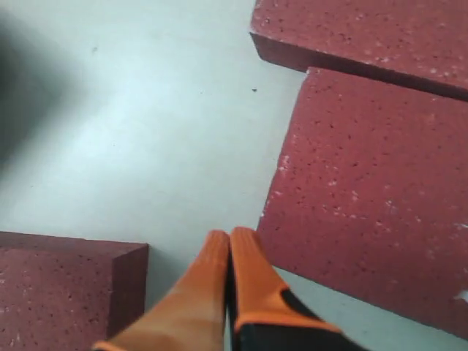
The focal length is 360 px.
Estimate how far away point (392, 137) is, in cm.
20.5
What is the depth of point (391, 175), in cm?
20.4
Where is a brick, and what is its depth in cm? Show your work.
Pixel: (364, 217)
Edge pixels: (358, 297), (421, 92)
Apparent size = √((421 - 358)² + (297 - 92)²) = 214 px
Real size ≈ 11.9 cm
Depth = focal length · real size / apparent size = 360 · 11.9 / 214 = 20.0 cm
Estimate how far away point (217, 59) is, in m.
0.275
